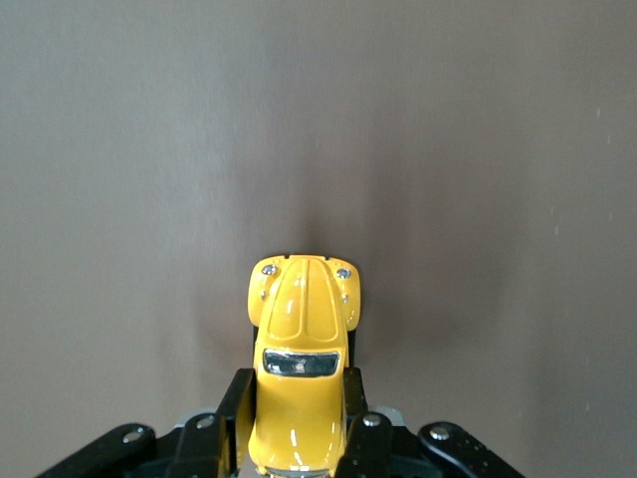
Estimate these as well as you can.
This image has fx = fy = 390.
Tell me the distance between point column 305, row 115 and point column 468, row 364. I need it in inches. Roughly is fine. roughly 6 inches
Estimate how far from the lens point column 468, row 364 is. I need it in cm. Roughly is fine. Depth: 19 centimeters.
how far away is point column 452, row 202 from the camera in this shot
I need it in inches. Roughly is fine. Maybe 7 inches.
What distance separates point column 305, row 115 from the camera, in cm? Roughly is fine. 17 centimeters.
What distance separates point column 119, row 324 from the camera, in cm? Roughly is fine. 18 centimeters, roughly.
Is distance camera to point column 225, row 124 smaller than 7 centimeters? no
